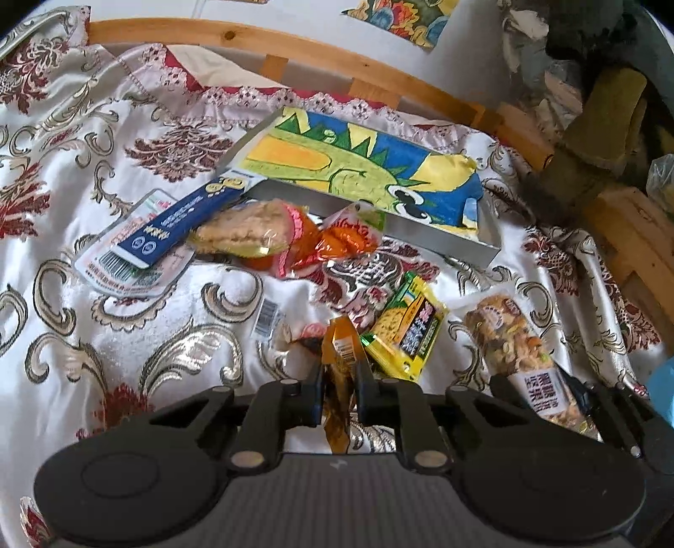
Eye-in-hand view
Which has the larger distance to the camera, the shallow grey box at [442, 238] or the blue stick pack at [190, 219]?
The shallow grey box
In this image, is the flat white packet at [122, 261] over 14 centimetres away from the camera? (yes/no)
Yes
Depth to the rice cracker packet at [249, 228], please. Roughly is fine. Spell it out.
Twenty-four centimetres
Distance of the spot at [196, 164] from the lens? Roughly is fine. Spell it out.
Thirty-five centimetres
